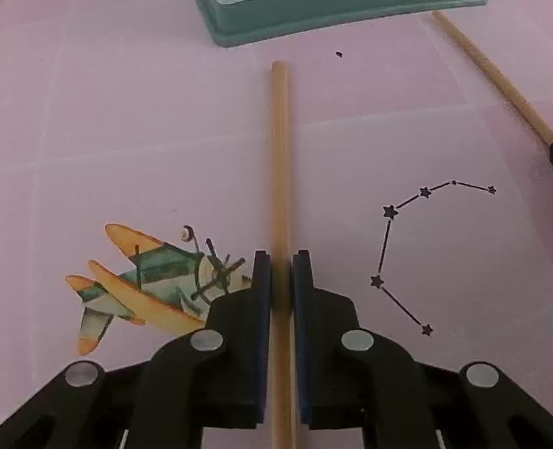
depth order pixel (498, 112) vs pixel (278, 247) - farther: pixel (498, 112)
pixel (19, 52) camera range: 7.0 in
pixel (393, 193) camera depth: 6.0 in
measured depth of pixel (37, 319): 4.9 in
